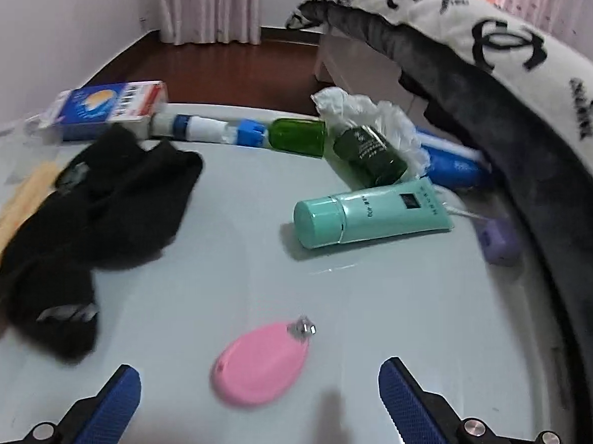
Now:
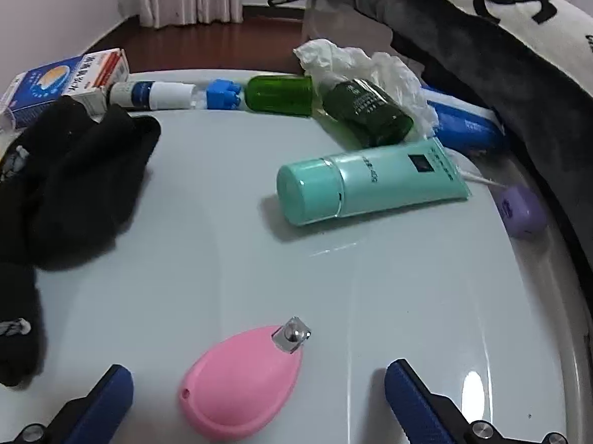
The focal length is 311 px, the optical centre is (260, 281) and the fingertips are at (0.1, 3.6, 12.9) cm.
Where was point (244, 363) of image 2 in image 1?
[266, 347]
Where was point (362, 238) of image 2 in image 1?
[361, 260]
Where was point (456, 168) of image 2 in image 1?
[442, 203]
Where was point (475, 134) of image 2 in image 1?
[462, 173]
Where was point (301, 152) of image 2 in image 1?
[313, 188]
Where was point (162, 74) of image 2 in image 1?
[197, 107]
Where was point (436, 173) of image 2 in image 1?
[422, 209]
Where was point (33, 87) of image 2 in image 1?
[79, 107]
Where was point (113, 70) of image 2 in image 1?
[154, 101]
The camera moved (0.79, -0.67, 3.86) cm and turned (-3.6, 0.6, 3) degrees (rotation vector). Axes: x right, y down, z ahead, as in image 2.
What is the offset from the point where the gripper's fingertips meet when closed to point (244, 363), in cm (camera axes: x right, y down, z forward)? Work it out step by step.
In image 1: (266, 347)
Lens distortion: small
With the camera's turn undone = (266, 347) rotated by (3.6, -0.6, -3) degrees = (266, 327)
Disparity in y = 327 - 363 = -36 px
Pixels from centre = 327 - 281 = 46 px
Depth = (focal length * move down - pixels from centre * move ahead) / disparity = (311 * (-0.67) - 46 * 3.86) / (-36) = (-208.37 - 177.56) / (-36) = -385.93 / (-36) = 10.7 cm
Right of the camera = (x - centre x) * depth / focal length = (244 - 260) * 10.7 / 311 = -0.6 cm
Down from the camera = (y - centre y) * depth / focal length = (363 - 281) * 10.7 / 311 = 2.8 cm
From the fingertips = (right, down, depth) - fingertips = (-0.6, 2.8, 10.7) - (0.1, 3.6, 12.9) = (-0.7, -0.8, -2.2) cm
Between the fingers? maybe
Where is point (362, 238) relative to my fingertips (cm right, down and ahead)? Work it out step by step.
In image 1: (361, 260)
Lens distortion: small
With the camera's turn undone = (361, 260) rotated by (3.6, -0.6, -3) degrees = (356, 235)
Disparity in x = 356 - 362 = -6 px, too small to triangulate
Depth ≈ 13.7 cm
Right of the camera ≈ 4.7 cm
Down from the camera ≈ -2.0 cm
From the fingertips = (right, down, depth) - fingertips = (4.7, -2.0, 13.7) - (0.1, 3.6, 12.9) = (4.6, -5.6, 0.8) cm
Between the fingers? no
